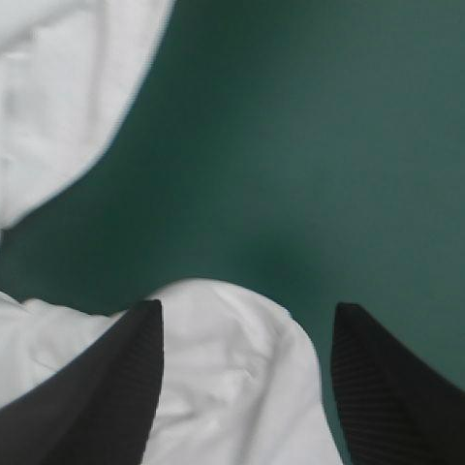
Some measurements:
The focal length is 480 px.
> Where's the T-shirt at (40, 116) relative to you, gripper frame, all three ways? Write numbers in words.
left by five inches, up by one inch, forward by eight inches
